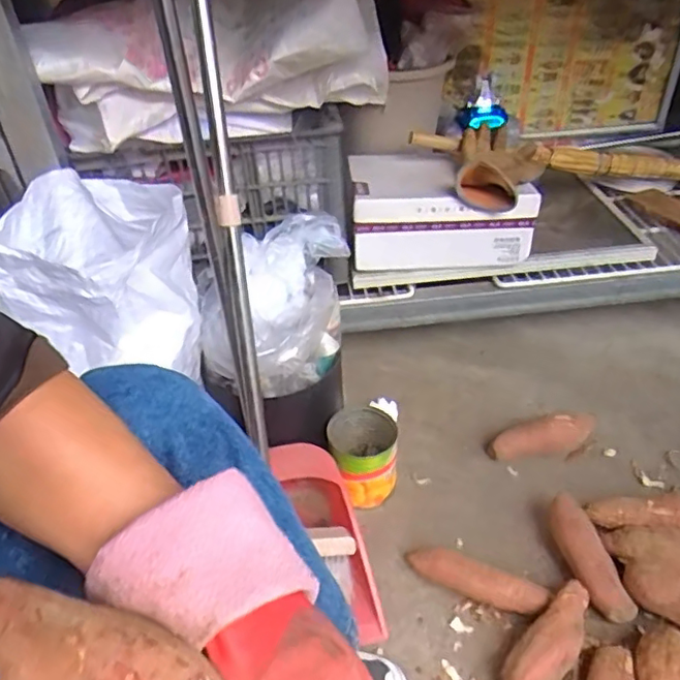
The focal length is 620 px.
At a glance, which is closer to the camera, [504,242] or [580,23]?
[504,242]

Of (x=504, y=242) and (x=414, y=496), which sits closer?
(x=414, y=496)

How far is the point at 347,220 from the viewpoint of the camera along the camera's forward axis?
3.346 ft

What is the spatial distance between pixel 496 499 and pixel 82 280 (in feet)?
2.13

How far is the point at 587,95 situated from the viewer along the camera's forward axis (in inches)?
54.93

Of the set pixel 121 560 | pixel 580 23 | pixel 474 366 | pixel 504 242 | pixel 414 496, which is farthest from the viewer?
pixel 580 23

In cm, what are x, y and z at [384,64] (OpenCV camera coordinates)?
(7.3, -44.5, 100.4)

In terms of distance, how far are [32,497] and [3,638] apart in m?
0.08

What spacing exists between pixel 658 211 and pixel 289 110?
0.77 meters

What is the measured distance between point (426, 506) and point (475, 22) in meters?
0.81

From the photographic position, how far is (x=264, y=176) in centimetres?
96.2

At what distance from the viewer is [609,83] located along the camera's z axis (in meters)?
1.41

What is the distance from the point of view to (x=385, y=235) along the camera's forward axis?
1.03m

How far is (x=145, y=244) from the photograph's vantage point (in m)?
0.70

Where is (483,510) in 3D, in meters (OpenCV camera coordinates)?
(0.211, 0.251, 0.915)

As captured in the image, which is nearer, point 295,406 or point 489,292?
point 295,406

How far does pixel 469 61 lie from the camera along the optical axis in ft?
4.22

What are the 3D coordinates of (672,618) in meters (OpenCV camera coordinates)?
(0.392, 0.329, 0.733)

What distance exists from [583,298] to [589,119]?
565mm

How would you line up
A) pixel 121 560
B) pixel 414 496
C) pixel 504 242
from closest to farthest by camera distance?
pixel 121 560
pixel 414 496
pixel 504 242

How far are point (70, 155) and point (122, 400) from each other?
0.64m

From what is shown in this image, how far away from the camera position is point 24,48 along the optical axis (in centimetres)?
77.8

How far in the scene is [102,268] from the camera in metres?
0.66
